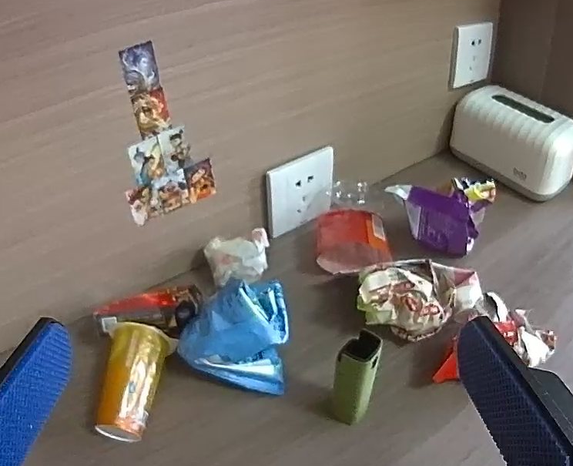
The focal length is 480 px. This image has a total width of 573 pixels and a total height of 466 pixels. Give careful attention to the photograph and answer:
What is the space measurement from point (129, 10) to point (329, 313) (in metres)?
0.32

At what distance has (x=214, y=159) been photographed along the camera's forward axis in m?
0.43

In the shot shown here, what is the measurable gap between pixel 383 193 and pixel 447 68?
0.19 metres

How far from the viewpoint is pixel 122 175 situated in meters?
0.38

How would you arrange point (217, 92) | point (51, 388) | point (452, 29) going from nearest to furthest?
1. point (51, 388)
2. point (217, 92)
3. point (452, 29)

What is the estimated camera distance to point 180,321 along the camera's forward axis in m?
0.39

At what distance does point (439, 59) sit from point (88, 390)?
543mm

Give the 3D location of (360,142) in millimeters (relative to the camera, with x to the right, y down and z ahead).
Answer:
(86, -104, 541)

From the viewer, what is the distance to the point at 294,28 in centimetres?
40.5

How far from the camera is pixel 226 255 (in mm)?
453

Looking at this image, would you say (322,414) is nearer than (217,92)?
Yes

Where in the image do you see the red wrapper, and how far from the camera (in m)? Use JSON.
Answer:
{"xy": [446, 360], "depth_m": 0.356}

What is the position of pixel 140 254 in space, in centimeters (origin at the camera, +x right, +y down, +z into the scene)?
(-13.9, 2.2, 44.0)

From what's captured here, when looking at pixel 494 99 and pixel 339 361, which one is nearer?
pixel 339 361

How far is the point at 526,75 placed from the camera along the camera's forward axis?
59.4 cm

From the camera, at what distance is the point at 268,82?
1.381 ft

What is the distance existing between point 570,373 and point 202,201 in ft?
1.27

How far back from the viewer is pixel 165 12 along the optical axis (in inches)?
12.90
